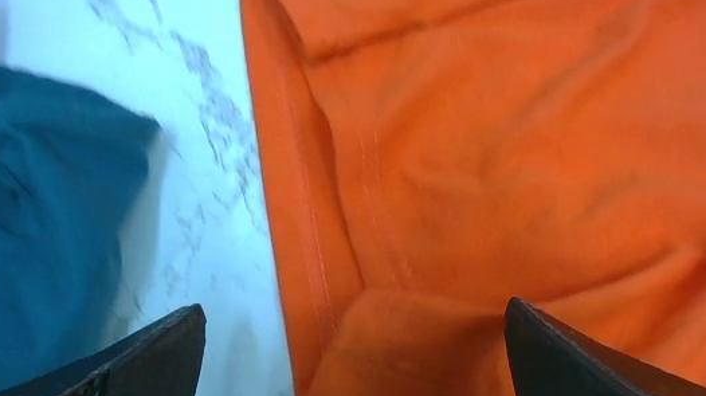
In this wrist-cam shot, is the orange cloth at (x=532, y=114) on the left or the right side of the fingers?
=> right
